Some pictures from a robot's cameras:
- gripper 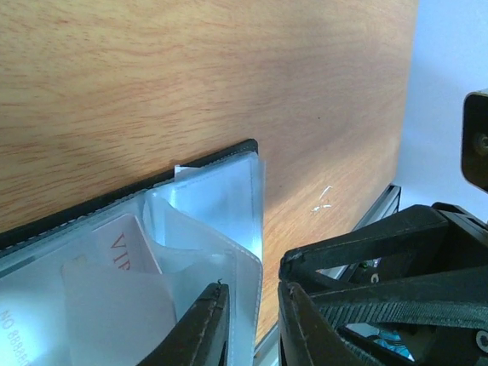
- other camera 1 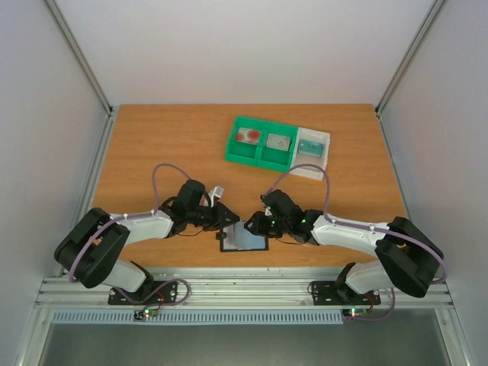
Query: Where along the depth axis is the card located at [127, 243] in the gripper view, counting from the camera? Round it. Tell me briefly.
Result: I'd say 5in.
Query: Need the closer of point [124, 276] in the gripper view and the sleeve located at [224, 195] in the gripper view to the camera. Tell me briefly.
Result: Point [124, 276] in the gripper view is the nearer one.
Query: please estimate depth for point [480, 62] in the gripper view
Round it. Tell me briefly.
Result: 21in or so.
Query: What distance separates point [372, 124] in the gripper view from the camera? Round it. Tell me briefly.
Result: I'd say 16in.
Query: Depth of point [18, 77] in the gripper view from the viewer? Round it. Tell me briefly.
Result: Roughly 4in from the viewpoint.
